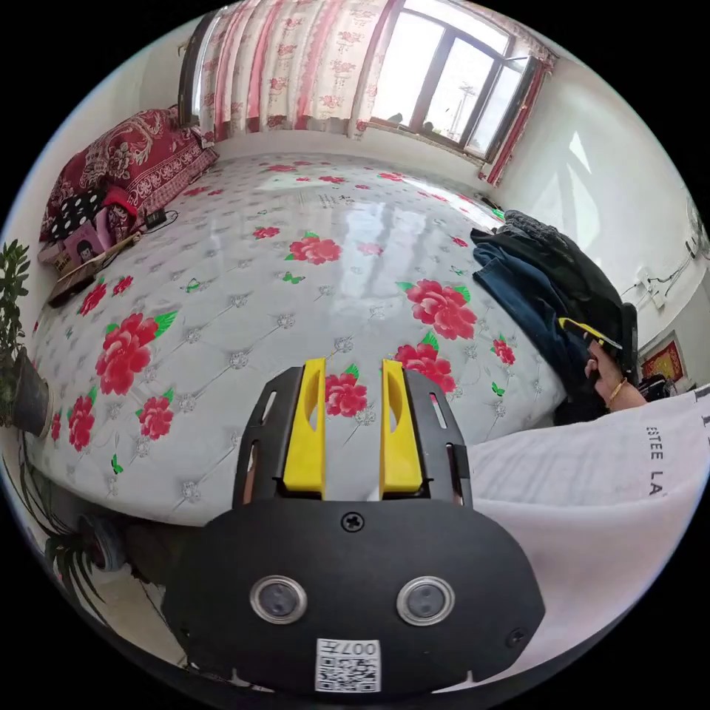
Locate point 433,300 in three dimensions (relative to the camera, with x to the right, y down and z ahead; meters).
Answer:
(0.225, -0.176, 0.575)

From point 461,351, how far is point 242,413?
518mm

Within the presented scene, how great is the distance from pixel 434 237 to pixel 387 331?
0.66m

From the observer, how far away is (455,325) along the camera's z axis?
545mm

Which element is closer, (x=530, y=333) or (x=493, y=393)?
(x=493, y=393)

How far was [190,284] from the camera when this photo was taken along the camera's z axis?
433 millimetres

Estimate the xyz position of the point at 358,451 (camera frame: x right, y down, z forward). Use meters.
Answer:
(0.002, 0.156, 0.337)

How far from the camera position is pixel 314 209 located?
73.7cm

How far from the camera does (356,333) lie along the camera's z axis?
0.46 m

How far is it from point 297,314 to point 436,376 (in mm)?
343

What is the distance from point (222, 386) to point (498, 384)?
64.1 cm

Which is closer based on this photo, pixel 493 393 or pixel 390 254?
pixel 493 393

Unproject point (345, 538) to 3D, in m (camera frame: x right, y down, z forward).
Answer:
(-0.003, 0.047, 0.043)

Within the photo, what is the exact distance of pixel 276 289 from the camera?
18.79 inches

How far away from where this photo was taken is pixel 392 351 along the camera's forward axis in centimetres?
45.5

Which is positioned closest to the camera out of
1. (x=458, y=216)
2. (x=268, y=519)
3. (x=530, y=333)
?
(x=268, y=519)

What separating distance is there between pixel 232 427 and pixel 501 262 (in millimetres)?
1026

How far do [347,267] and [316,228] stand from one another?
0.25m

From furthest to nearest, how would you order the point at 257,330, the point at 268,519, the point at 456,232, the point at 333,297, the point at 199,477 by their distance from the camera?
the point at 456,232 > the point at 333,297 > the point at 257,330 > the point at 199,477 > the point at 268,519

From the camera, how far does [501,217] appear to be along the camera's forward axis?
1597 millimetres

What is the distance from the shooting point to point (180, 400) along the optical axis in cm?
30.4

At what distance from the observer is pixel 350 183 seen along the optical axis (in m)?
1.02

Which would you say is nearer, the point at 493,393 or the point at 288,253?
the point at 493,393
